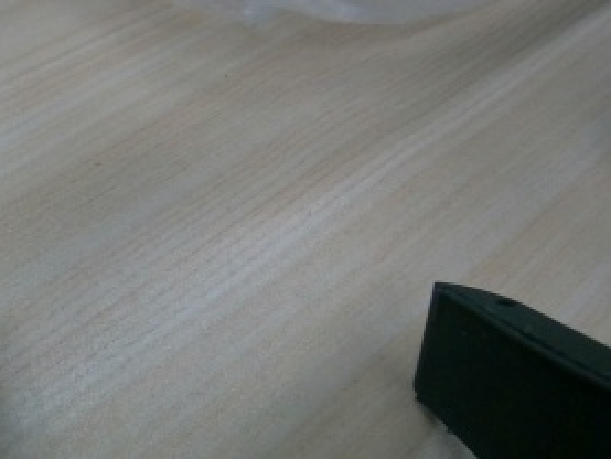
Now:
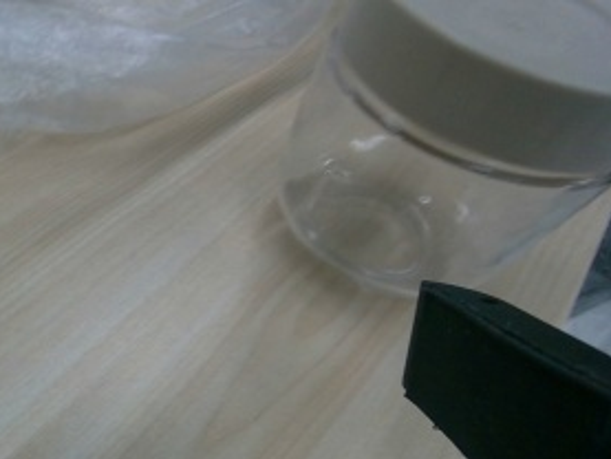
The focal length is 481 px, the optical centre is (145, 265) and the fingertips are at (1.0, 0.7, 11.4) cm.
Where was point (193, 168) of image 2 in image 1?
[514, 88]
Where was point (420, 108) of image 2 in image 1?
out of view
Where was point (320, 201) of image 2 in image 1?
out of view
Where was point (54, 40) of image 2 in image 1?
out of view
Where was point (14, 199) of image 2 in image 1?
[269, 112]
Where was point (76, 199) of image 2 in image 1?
[353, 119]
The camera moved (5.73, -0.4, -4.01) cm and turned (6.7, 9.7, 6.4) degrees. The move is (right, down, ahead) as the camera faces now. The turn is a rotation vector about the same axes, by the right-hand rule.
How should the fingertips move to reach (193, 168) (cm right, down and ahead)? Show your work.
In image 1: (514, 88)
Lens distortion: small
Corrected for the turn = (514, 88) rotated by (-6.7, -9.7, -6.4) degrees = (373, 133)
Disparity in x = 373 - 193 = 180 px
Pixels from centre = 373 - 145 = 228 px
Depth = (focal length * move right - pixels from centre * move ahead) / disparity = (481 * 5.73 - 228 * (-4.01)) / 180 = (2756.13 - (-914.28)) / 180 = 3670.41 / 180 = 20.4 cm
Right of the camera = (x - centre x) * depth / focal length = (193 - 145) * 20.4 / 481 = 2.0 cm
Down from the camera = (y - centre y) * depth / focal length = (168 - 265) * 20.4 / 481 = -4.1 cm
Offset = (right, down, depth) - fingertips = (2.0, -4.1, 20.4) - (1.0, 0.7, 11.4) = (1.0, -4.8, 9.0) cm
Between the fingers? no
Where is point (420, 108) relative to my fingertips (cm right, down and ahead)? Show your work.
In image 1: out of view, so can't triangulate
Depth: about 11.7 cm
Right of the camera = (x - centre x) * depth / focal length = (420 - 145) * 11.7 / 481 = 6.7 cm
Down from the camera = (y - centre y) * depth / focal length = (108 - 265) * 11.7 / 481 = -3.8 cm
Offset = (right, down, depth) - fingertips = (6.7, -3.8, 11.7) - (1.0, 0.7, 11.4) = (5.7, -4.5, 0.3) cm
Between the fingers? no
